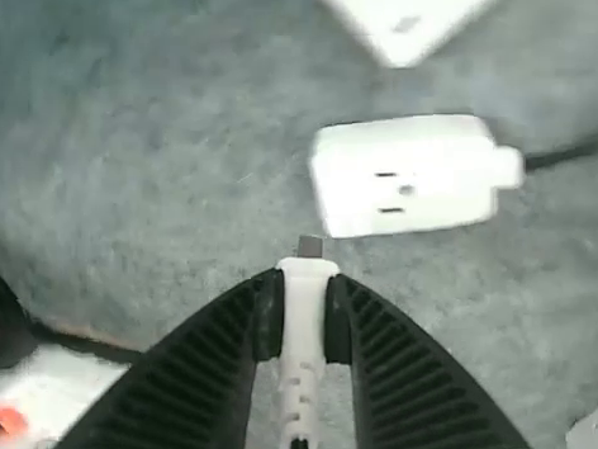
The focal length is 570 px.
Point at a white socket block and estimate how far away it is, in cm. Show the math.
Location: (407, 176)
Opposite edges: (313, 185), (523, 162)
Span in the image = sqrt((523 - 313)^2 + (185 - 162)^2) = 211 px
True span ≈ 6.0 cm
Distance = focal length * true span / span in the image = 570 * 6.0 / 211 = 16.2 cm
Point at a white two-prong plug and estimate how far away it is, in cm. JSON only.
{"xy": [304, 326], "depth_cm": 12.8}
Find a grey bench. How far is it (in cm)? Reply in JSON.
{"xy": [118, 84], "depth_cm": 17.2}
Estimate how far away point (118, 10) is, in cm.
16.0
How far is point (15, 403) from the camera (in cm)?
24.9
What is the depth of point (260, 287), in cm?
12.5
